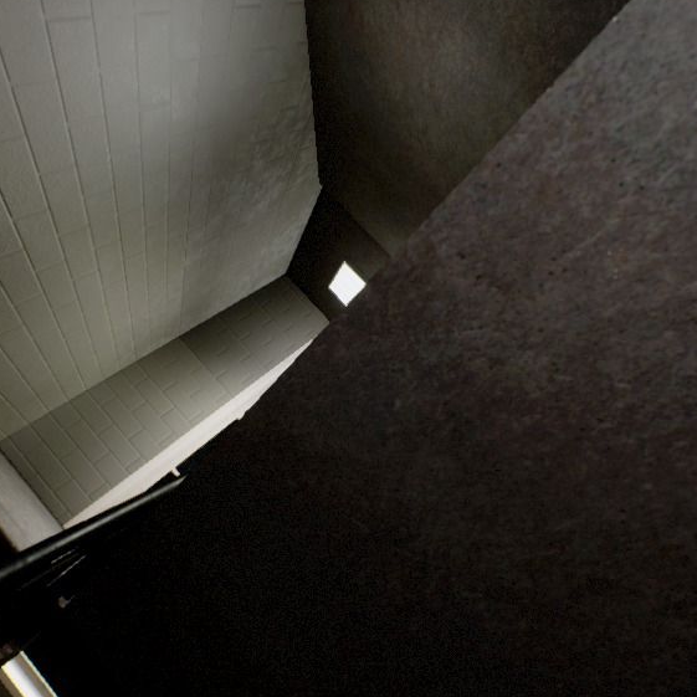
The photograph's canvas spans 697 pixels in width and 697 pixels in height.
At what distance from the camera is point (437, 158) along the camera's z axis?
2.18m

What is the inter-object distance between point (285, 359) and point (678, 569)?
403cm

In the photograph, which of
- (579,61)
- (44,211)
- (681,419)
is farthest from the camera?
(44,211)

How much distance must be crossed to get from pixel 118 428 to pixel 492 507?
366 cm

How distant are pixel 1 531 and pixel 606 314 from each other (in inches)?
87.1

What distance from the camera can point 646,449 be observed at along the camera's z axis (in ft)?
2.18

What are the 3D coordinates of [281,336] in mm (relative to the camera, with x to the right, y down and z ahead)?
(-800, -140, 4644)

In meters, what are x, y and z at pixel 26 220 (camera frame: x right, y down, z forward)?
(-1.54, -0.61, 1.84)

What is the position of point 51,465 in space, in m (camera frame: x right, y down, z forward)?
(-2.50, 0.98, 3.19)

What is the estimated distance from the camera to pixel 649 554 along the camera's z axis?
0.70 m

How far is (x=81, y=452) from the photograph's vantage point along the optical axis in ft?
10.9

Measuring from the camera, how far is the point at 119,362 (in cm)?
361

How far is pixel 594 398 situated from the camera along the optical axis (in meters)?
0.67

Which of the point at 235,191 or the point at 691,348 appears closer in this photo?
the point at 691,348

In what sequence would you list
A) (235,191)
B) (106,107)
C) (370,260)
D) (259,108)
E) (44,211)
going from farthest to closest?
1. (370,260)
2. (235,191)
3. (259,108)
4. (44,211)
5. (106,107)

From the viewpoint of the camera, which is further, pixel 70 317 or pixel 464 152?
pixel 70 317

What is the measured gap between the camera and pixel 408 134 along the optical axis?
2.24 metres

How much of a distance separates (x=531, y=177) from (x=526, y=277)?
152mm

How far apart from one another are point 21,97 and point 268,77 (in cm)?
131

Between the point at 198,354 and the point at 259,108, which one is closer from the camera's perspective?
the point at 259,108

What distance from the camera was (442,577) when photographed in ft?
2.78

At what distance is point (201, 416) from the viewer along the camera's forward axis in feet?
12.7

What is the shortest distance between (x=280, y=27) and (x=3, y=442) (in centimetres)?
364
